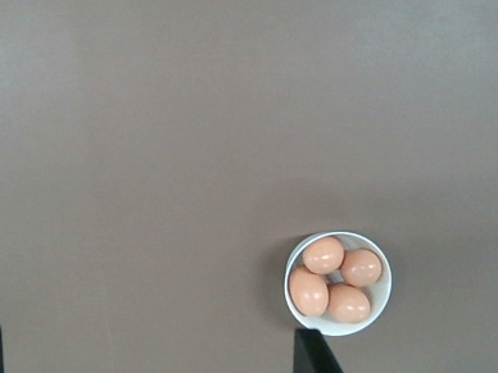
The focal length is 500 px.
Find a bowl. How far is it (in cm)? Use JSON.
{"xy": [352, 240], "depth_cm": 56.2}
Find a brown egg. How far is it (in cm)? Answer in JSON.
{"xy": [324, 255], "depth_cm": 53.7}
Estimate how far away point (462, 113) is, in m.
0.570
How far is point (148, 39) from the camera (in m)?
0.555
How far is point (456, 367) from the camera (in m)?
0.602
